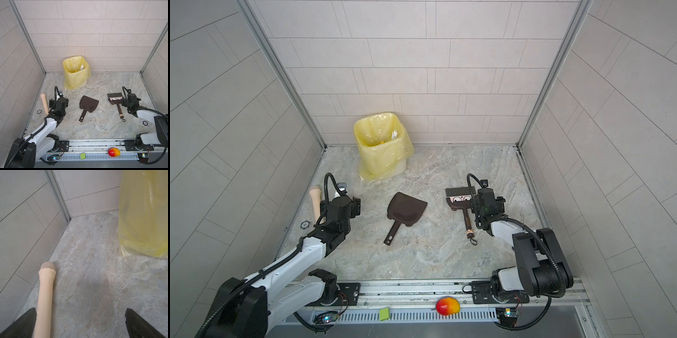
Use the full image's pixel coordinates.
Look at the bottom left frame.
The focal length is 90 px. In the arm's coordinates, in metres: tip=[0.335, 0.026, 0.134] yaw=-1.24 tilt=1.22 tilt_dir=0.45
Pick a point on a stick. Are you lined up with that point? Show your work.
Stick: pixel (45, 301)
Where the gripper would land if lowered vertically: (99, 331)
Error right in the picture ~ -0.119 m
Error up in the picture ~ 0.059 m
Picture right, in the arm's axes = (cos(yaw), sin(yaw)) = (cos(-1.24), sin(-1.24)) = (0.325, -0.946)
Picture up, in the arm's axes = (-sin(yaw), cos(yaw)) = (0.946, 0.325)
Move = error right * picture right + error up * picture up = -0.119 * (0.325, -0.946) + 0.059 * (0.946, 0.325) = (0.017, 0.132) m
New position = tip + move = (0.335, 0.026) + (0.017, 0.132) = (0.352, 0.158) m
Length of the move = sqrt(0.017**2 + 0.132**2) = 0.133 m
Lined up (within 0.02 m)? 0.133 >= 0.02, so no
